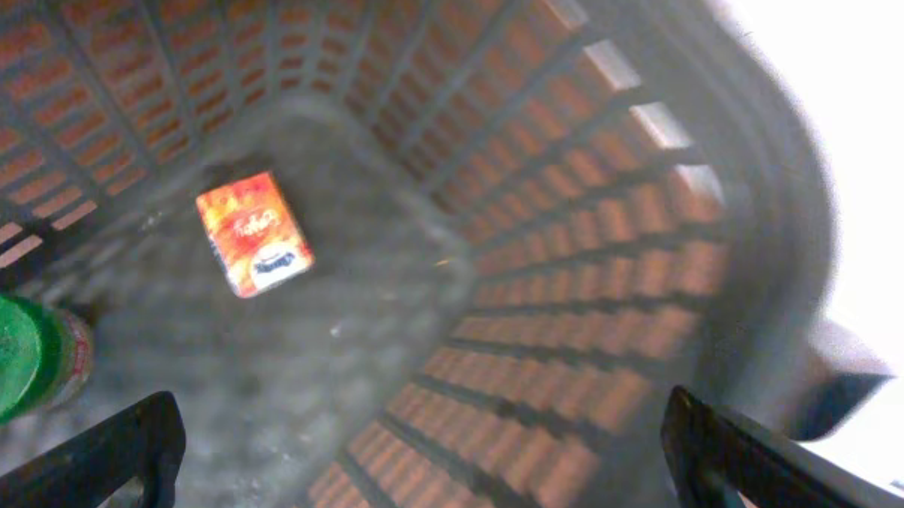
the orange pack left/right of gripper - Left.
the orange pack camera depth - 36.2 cm.
